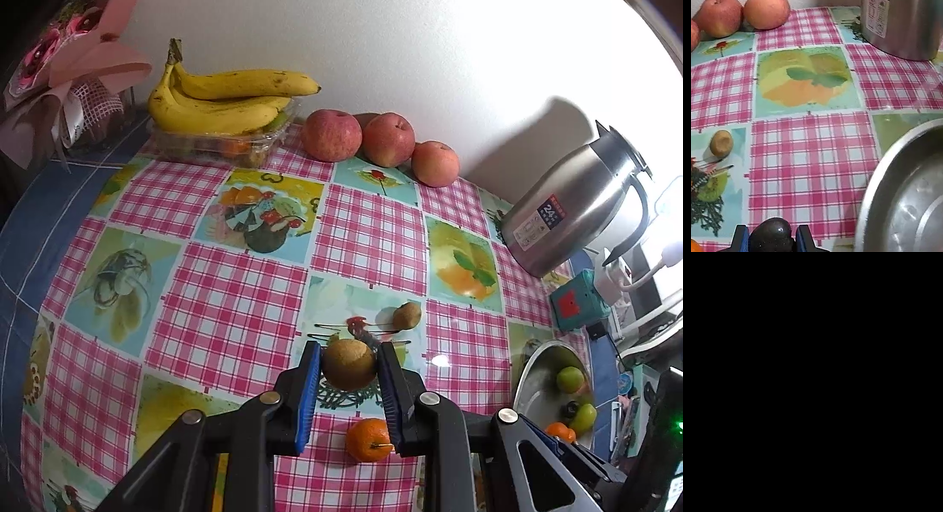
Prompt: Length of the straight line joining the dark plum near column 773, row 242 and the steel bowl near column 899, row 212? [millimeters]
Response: 125 millimetres

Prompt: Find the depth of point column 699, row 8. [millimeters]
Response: 350 millimetres

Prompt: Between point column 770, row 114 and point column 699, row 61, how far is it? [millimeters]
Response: 178 millimetres

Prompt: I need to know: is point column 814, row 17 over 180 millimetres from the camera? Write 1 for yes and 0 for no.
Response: 1

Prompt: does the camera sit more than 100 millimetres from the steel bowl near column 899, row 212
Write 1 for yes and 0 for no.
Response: 1

